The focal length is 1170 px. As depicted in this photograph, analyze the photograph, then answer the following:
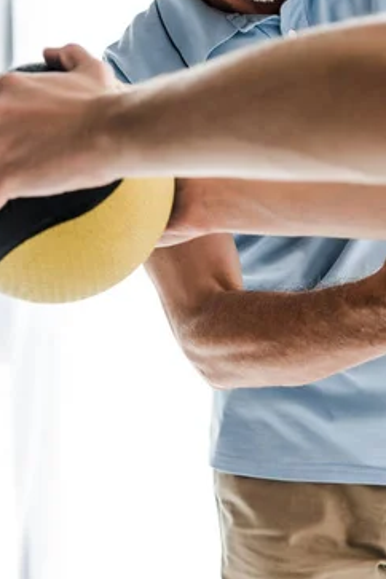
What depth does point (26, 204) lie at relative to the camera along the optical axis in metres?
1.06

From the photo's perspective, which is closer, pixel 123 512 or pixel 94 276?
pixel 94 276

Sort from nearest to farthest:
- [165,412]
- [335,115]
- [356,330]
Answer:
[335,115]
[356,330]
[165,412]

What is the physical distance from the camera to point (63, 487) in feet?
8.78

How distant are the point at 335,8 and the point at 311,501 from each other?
2.37ft

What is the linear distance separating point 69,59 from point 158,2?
739 mm

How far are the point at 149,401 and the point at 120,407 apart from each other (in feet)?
0.24

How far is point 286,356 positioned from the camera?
158 centimetres

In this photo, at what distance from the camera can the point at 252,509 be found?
1765 mm

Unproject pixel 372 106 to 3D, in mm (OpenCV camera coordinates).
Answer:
(116, -119, 751)

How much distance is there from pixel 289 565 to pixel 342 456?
0.19 metres

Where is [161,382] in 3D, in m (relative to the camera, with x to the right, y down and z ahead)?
(-0.07, 0.20, 2.55)

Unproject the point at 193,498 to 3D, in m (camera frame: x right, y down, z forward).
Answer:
(0.00, 0.45, 2.57)

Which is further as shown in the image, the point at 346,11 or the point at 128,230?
the point at 346,11

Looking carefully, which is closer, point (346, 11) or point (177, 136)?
point (177, 136)

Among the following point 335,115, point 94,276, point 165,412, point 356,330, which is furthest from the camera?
point 165,412

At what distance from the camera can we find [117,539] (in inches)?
105

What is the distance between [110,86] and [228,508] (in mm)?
978

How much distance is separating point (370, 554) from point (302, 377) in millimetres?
320

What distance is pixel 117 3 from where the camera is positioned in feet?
8.22

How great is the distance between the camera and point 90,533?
2.69 meters

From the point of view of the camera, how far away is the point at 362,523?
1.71 metres

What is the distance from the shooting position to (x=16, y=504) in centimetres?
270
